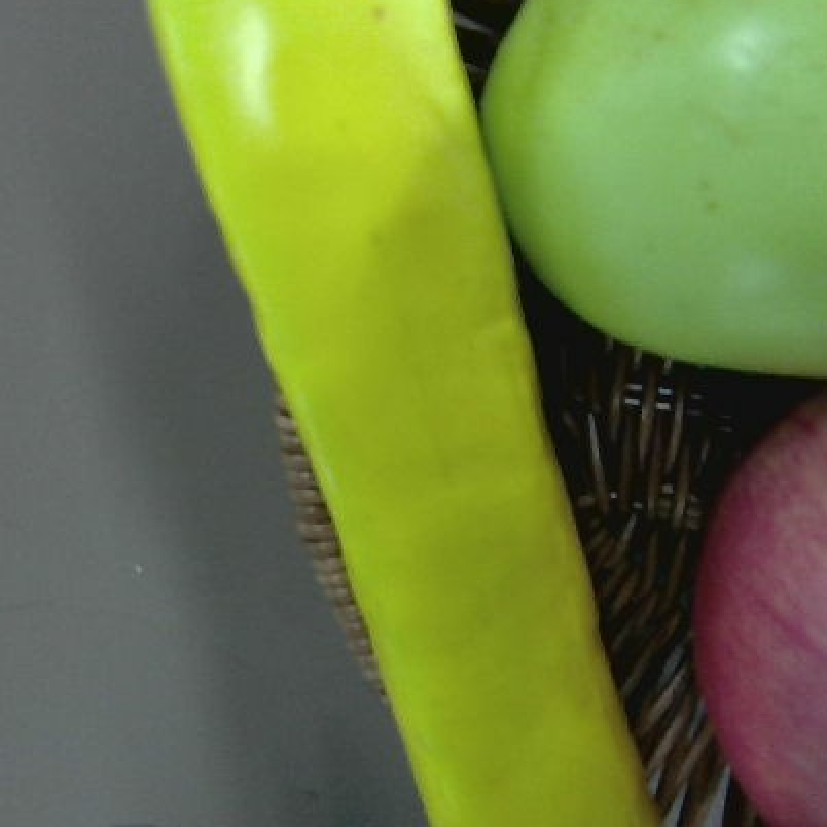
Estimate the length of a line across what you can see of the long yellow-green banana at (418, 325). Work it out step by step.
True span ≈ 3.1 cm
Edge pixels: (271, 363), (516, 301)
Span in the image = sqrt((516 - 271)^2 + (363 - 301)^2) = 253 px
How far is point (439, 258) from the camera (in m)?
0.112
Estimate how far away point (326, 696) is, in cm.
23.2
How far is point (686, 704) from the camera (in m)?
0.187
